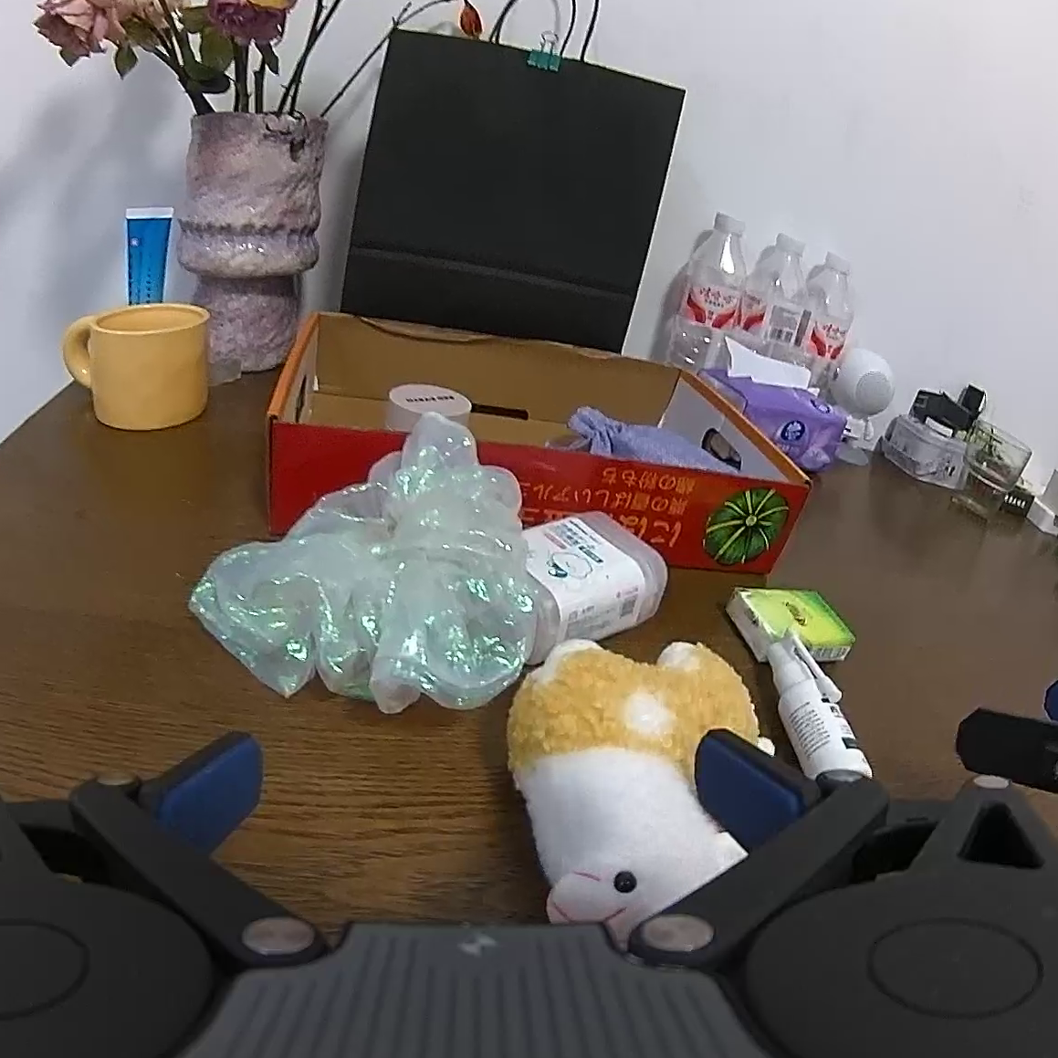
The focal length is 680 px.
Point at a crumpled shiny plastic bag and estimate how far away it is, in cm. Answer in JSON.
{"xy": [369, 605], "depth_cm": 24.5}
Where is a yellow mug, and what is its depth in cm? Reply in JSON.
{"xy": [150, 368], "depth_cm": 43.0}
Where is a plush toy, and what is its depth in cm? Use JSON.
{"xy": [624, 742], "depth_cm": 21.5}
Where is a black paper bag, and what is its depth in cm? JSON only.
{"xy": [515, 185], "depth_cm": 49.8}
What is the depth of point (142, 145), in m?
0.534
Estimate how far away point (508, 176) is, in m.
0.494
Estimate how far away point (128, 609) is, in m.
0.299
